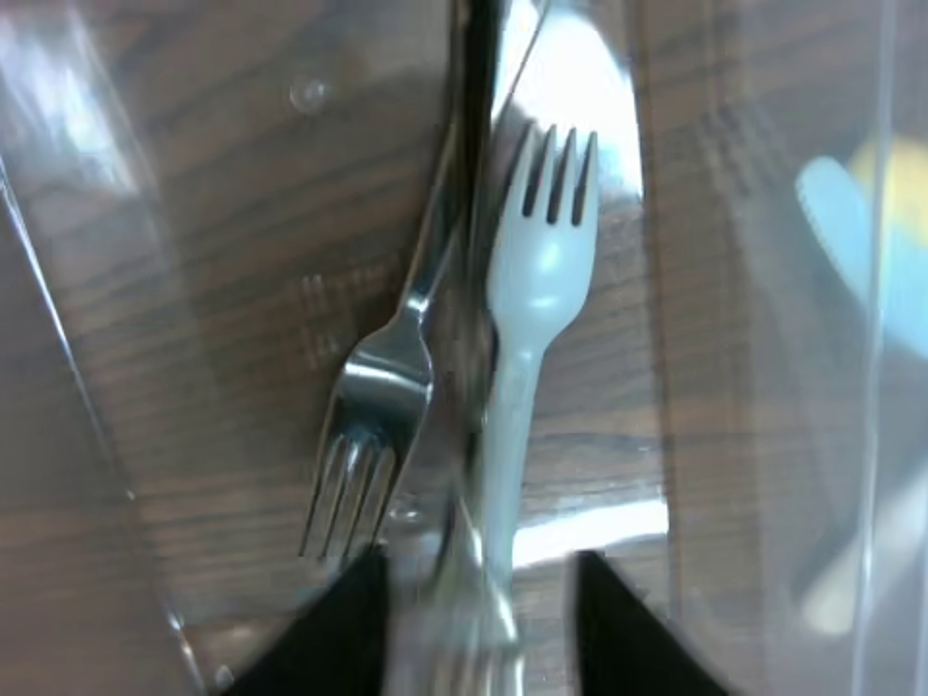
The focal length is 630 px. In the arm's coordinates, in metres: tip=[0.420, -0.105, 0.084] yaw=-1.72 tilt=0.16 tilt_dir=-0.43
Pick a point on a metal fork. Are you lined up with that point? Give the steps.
Metal fork: pixel (370, 416)
Where the gripper would land: (467, 386)
Error right in the picture: about -0.026 m
Error up in the picture: about -0.007 m
Picture right, in the arm's axes = (cos(yaw), sin(yaw)) = (cos(-1.72), sin(-1.72)) = (-0.149, -0.989)
Picture up, in the arm's axes = (-sin(yaw), cos(yaw)) = (0.989, -0.149)
Move = error right * picture right + error up * picture up = -0.026 * (-0.149, -0.989) + (-0.007) * (0.989, -0.149) = (-0.003, 0.027) m
Goal = tip + move = (0.420, -0.105) + (-0.003, 0.027) = (0.417, -0.078) m
Length of the move = sqrt((-0.003)^2 + 0.027^2) = 0.027 m
Lined up (within 0.02 m)? 0.027 >= 0.02, so no
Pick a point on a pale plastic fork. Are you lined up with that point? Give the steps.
Pale plastic fork: pixel (540, 271)
Where the gripper would land: (467, 386)
Error right in the picture: about 0.017 m
Error up in the picture: about 0.034 m
Picture right, in the arm's axes = (cos(yaw), sin(yaw)) = (cos(-1.72), sin(-1.72)) = (-0.149, -0.989)
Picture up, in the arm's axes = (-sin(yaw), cos(yaw)) = (0.989, -0.149)
Move = error right * picture right + error up * picture up = 0.017 * (-0.149, -0.989) + 0.034 * (0.989, -0.149) = (0.031, -0.022) m
Goal = tip + move = (0.420, -0.105) + (0.031, -0.022) = (0.451, -0.127) m
Length of the move = sqrt(0.031^2 + (-0.022)^2) = 0.038 m
Lined up (within 0.02 m)? 0.038 >= 0.02, so no
